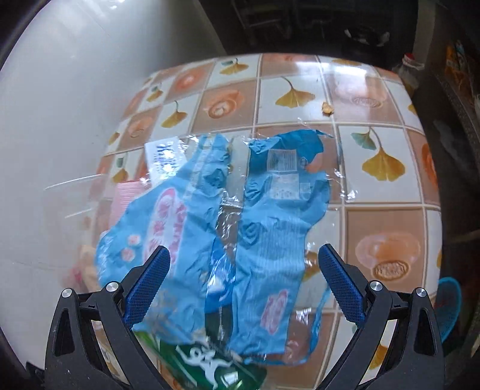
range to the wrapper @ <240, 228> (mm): 181
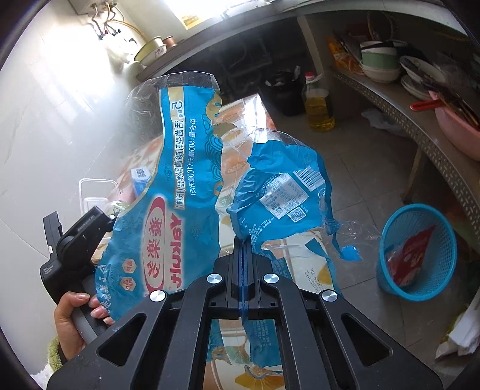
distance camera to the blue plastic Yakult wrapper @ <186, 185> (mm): 124
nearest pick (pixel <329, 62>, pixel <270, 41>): pixel <329, 62>
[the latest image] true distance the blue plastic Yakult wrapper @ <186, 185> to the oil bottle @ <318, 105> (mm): 1040
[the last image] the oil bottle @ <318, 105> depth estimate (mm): 905
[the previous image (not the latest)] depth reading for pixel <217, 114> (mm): 246
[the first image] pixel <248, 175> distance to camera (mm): 200
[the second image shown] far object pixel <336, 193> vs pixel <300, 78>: pixel <300, 78>
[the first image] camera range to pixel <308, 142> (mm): 185
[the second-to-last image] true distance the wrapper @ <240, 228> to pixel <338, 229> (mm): 96
